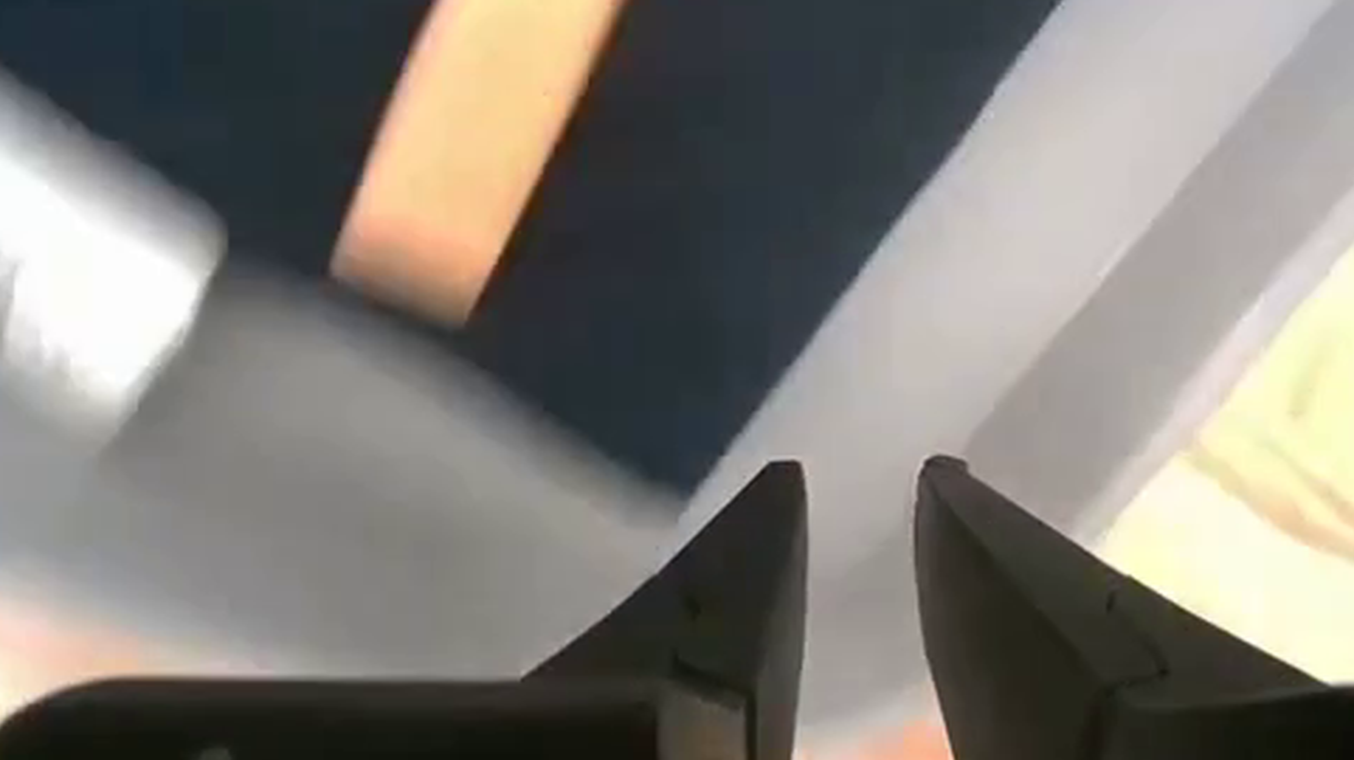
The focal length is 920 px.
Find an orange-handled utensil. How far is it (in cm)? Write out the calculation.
Pixel: (519, 46)
Endpoints: (432, 6), (585, 83)
Apparent size = √((585 - 432)² + (83 - 6)²) = 171 px
True size ≈ 1.9 cm
Depth = focal length · true size / apparent size = 920 · 1.9 / 171 = 10.2 cm
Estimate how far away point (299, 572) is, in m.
0.13
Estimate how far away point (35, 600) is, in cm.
13.5
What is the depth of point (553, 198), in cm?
13.0
